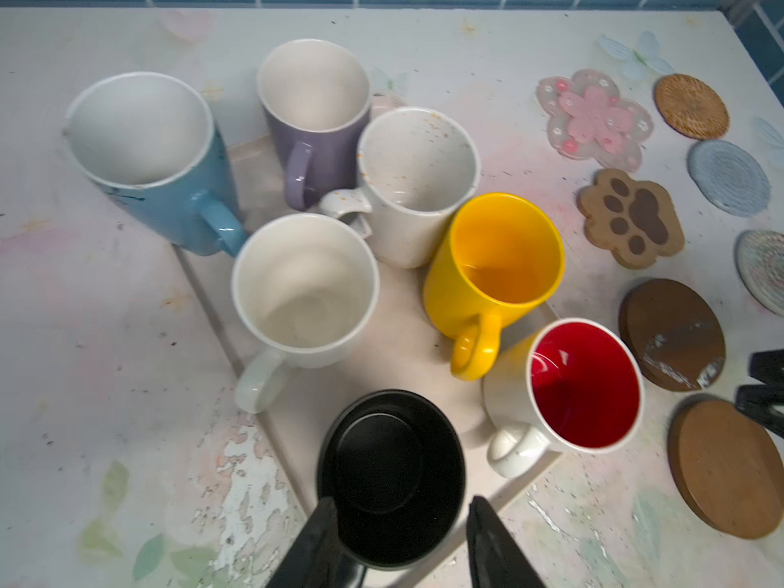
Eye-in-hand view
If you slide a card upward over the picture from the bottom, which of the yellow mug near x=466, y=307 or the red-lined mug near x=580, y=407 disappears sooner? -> the red-lined mug
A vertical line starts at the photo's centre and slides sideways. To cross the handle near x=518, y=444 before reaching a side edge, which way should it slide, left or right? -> right
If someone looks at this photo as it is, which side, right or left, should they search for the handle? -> right
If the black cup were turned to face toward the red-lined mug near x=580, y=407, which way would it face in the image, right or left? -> right
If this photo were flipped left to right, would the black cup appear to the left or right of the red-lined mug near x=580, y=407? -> right
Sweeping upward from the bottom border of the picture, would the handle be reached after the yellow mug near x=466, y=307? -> no
